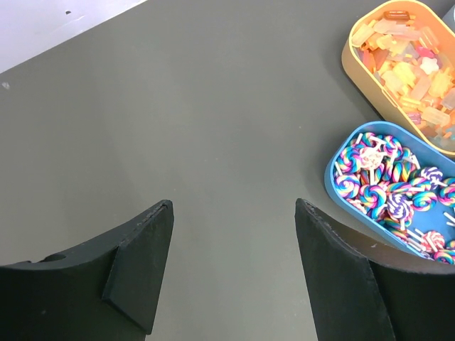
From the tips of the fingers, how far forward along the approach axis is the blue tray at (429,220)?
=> around 0.08 metres
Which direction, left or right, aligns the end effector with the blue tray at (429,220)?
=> right
